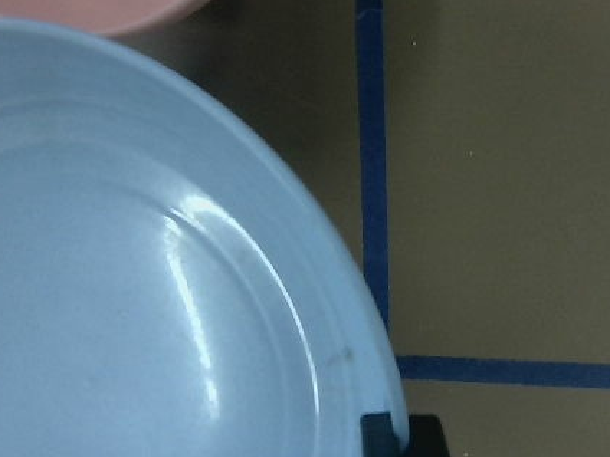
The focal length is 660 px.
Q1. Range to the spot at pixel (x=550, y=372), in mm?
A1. 248

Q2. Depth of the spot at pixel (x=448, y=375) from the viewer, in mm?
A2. 257

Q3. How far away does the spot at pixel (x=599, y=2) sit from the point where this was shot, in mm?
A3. 222

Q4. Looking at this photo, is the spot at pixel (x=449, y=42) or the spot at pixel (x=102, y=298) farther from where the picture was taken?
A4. spot at pixel (x=449, y=42)

